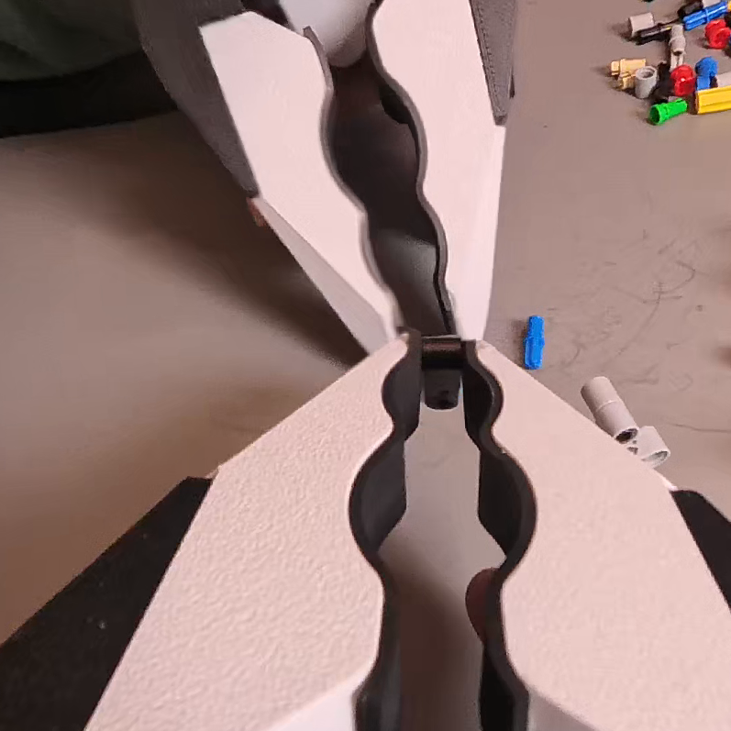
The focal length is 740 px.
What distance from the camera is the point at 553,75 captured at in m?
0.281

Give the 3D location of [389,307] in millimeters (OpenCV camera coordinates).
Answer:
(8, -14, 194)

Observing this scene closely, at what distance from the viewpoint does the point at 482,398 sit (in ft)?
0.394

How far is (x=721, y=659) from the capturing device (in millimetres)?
67

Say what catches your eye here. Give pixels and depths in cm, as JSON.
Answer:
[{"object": "small black connector", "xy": [439, 374], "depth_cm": 14.3}]

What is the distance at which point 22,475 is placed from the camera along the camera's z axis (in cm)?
23.5

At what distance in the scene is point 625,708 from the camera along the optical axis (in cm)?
6.4

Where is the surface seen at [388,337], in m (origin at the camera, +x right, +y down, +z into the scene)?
(0.008, -0.007, 0.197)

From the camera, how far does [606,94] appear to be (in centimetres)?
26.5

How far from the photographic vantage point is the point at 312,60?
0.187 meters

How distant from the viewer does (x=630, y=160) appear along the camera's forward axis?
0.241 meters
